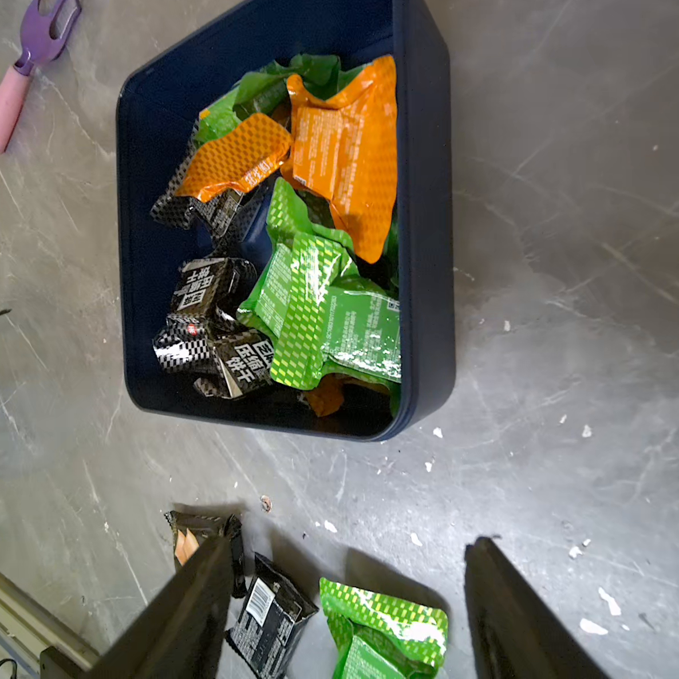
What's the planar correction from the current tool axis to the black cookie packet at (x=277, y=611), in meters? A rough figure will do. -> Left by 0.04 meters and down by 0.15 meters.
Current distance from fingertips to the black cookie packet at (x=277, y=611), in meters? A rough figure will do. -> 0.17 meters.
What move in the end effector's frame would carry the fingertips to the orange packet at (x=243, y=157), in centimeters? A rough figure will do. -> Left by 5 centimeters, up by 8 centimeters and forward by 16 centimeters.
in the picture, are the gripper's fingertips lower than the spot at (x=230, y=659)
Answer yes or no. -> No.
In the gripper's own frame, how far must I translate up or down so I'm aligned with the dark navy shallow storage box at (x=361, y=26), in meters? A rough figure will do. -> Up by 0.13 meters.
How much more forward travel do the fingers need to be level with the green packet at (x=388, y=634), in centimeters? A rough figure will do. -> 5 centimeters.
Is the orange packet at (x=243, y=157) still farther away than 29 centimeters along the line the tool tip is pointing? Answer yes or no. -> No.
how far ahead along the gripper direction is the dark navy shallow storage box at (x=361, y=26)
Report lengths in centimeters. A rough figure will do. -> 17 centimeters.
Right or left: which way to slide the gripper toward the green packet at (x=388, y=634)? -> Right.
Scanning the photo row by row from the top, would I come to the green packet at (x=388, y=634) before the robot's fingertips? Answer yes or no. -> No.
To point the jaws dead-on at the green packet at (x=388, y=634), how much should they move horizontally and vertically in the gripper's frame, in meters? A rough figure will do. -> Right by 0.03 meters and down by 0.13 meters.
